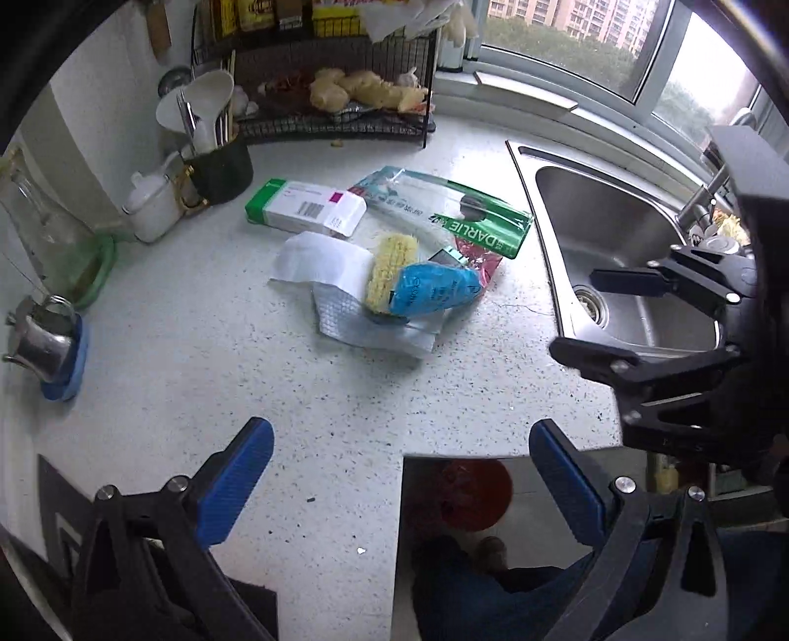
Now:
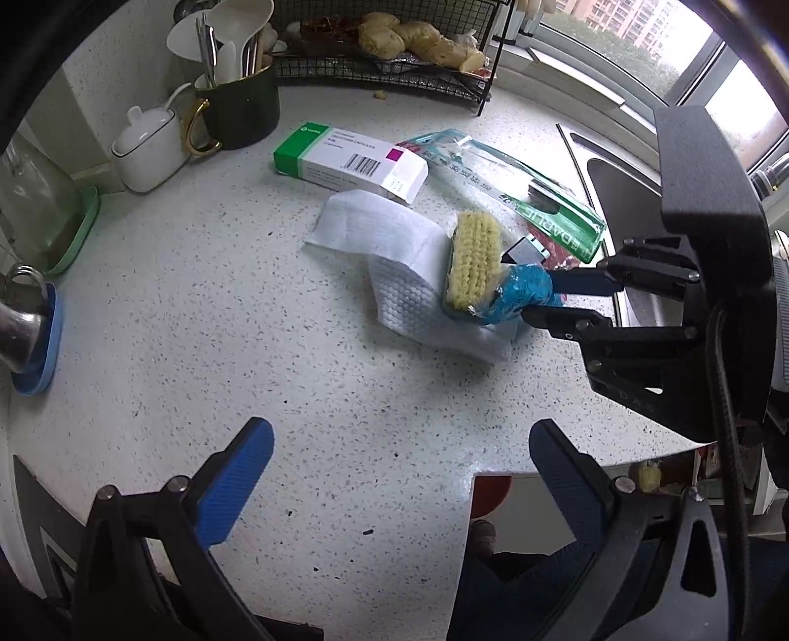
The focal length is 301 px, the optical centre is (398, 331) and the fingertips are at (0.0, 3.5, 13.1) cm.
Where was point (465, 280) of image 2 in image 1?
[379, 290]
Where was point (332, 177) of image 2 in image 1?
[288, 222]
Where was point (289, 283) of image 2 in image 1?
[257, 306]
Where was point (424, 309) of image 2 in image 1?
[353, 318]
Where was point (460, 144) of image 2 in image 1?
[394, 179]
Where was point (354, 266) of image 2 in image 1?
[304, 290]
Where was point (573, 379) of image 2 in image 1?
[503, 369]
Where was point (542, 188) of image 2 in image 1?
[469, 202]
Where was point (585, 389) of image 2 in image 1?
[518, 378]
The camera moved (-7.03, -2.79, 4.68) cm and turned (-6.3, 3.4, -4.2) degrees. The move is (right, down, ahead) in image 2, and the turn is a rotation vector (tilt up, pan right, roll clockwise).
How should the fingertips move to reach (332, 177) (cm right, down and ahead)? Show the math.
Same point in image 1: (288, 222)
Lens distortion: too large to triangulate
Depth by eye ≈ 22.7 cm
Right of the camera ≈ -5.7 cm
Down from the camera ≈ -13.0 cm
From the fingertips = (right, down, depth) − fingertips = (-5.7, -13.0, 22.7) − (0.0, 3.5, 13.1) = (-5.7, -16.5, 9.6) cm
Would the fingertips close on that exact spot? no
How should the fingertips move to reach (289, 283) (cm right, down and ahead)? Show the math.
Same point in image 1: (257, 306)
Lens distortion: too large to triangulate
Depth by eye ≈ 21.0 cm
Right of the camera ≈ -8.1 cm
Down from the camera ≈ -3.6 cm
From the fingertips = (right, down, depth) − fingertips = (-8.1, -3.6, 21.0) − (0.0, 3.5, 13.1) = (-8.1, -7.1, 7.9) cm
Would the fingertips close on that exact spot? no
